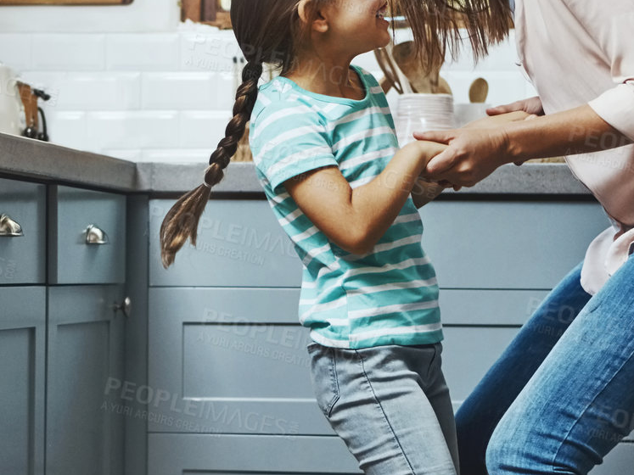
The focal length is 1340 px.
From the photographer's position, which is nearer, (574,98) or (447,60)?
(574,98)

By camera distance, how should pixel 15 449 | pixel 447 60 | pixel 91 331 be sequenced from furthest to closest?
pixel 447 60 > pixel 91 331 > pixel 15 449

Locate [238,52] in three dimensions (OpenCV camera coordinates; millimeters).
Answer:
(-175, -409, 2955)

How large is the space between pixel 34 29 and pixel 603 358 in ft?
6.31

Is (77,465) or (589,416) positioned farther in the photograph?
(77,465)

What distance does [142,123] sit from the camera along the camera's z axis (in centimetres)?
300

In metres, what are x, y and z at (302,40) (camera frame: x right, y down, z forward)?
(-0.02, -0.24, 1.64)

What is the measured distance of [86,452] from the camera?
84.0 inches

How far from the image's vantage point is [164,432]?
2308mm

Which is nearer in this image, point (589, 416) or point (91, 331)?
point (589, 416)

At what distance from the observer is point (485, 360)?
228 centimetres

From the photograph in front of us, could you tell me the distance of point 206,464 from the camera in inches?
90.3

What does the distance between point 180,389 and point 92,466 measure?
0.23m

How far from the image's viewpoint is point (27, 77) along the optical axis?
3.00 m

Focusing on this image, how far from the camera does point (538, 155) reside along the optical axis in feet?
4.77

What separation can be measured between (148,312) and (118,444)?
0.78ft

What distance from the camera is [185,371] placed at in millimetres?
2316

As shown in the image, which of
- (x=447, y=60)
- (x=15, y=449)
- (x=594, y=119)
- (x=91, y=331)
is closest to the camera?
(x=594, y=119)

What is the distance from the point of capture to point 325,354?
5.17ft

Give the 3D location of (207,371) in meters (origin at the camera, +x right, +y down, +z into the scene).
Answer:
(-0.19, 0.23, 2.31)

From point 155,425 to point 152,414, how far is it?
21 millimetres

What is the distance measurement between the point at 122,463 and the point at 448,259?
2.19 ft

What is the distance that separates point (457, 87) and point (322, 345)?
1467mm
